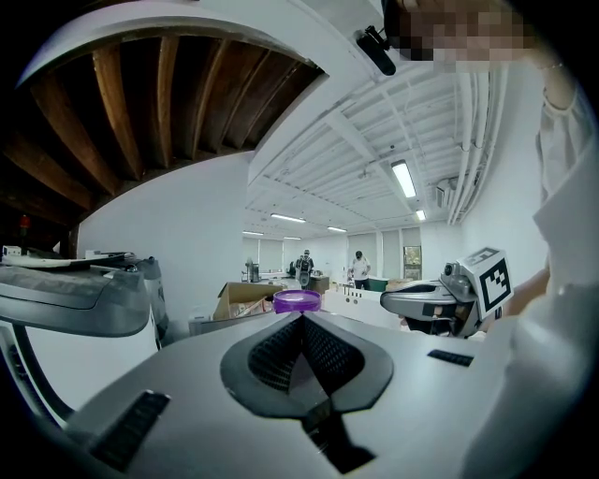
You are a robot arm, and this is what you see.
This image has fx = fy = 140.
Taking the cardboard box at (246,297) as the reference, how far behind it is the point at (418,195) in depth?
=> The point at (418,195) is 1.62 meters farther back.
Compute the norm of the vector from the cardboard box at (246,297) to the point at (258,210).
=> Around 3.40 meters.
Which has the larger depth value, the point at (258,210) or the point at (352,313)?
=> The farther one is the point at (258,210).
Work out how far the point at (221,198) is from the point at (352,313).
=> Around 3.34 meters, point to point.
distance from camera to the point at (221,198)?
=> I'd say 1.39 meters.
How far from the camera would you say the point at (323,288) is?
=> It's 4.46 meters away.
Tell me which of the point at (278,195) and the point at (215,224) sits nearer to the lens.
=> The point at (215,224), it seems.
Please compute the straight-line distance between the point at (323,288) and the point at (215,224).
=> I get 3.95 meters.
